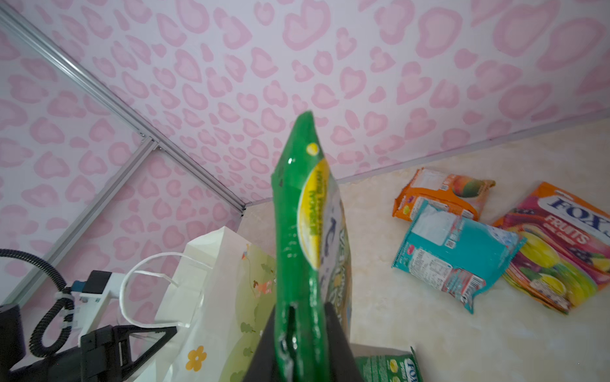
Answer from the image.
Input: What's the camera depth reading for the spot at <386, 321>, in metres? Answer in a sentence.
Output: From the viewpoint of this photo, the spot at <386, 321> is 0.395 m away.
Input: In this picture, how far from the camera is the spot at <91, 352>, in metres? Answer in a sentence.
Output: Judging by eye, the spot at <91, 352> is 0.260 m from the camera.
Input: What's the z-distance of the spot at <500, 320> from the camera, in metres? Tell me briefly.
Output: The depth at the spot at <500, 320> is 0.317 m.
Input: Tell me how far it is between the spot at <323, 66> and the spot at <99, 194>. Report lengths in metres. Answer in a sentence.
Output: The spot at <99, 194> lies at a distance from the spot at <323, 66> of about 0.657 m.
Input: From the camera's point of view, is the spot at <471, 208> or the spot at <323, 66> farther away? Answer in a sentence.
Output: Depth comparison of the spot at <323, 66> and the spot at <471, 208>: the farther is the spot at <323, 66>.
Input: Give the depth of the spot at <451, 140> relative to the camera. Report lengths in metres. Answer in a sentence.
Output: The spot at <451, 140> appears at a camera distance of 0.522 m.
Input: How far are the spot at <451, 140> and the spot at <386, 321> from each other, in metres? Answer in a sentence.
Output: The distance separating the spot at <451, 140> and the spot at <386, 321> is roughly 0.403 m.
